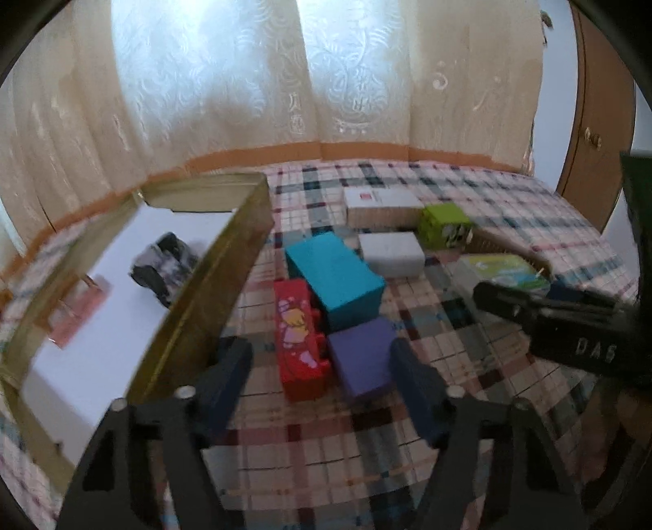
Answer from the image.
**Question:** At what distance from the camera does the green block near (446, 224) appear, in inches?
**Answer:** The green block near (446, 224) sits about 7.5 in away.

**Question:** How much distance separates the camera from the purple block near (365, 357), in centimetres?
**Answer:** I'd estimate 12.3 cm.

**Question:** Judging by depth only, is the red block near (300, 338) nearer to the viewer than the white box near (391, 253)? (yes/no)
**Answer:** Yes

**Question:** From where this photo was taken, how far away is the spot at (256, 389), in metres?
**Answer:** 0.130 m, roughly.

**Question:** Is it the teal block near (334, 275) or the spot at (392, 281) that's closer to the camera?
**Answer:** The teal block near (334, 275).

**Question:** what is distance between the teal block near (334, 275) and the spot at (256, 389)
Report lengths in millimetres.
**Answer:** Roughly 82 mm in a straight line.

